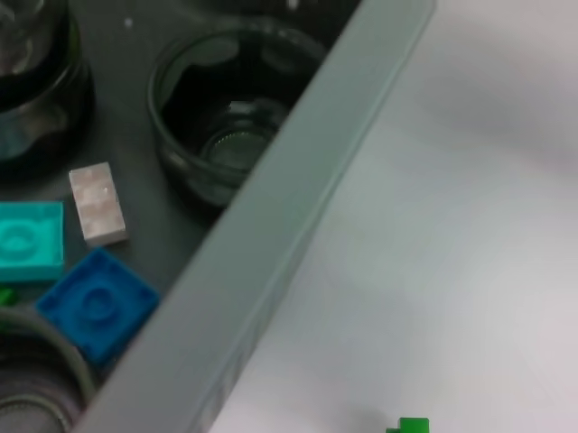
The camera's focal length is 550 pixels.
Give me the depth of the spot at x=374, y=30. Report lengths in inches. Looks like 3.3 in.
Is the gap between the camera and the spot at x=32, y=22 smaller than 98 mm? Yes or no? no
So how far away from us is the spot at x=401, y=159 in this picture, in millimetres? It's roughly 264 mm from the lens.
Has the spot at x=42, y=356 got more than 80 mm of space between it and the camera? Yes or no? yes
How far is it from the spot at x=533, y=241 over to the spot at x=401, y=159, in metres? Approximately 0.070 m.
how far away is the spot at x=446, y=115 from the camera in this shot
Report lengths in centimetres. Roughly 27.8 cm from the viewpoint.
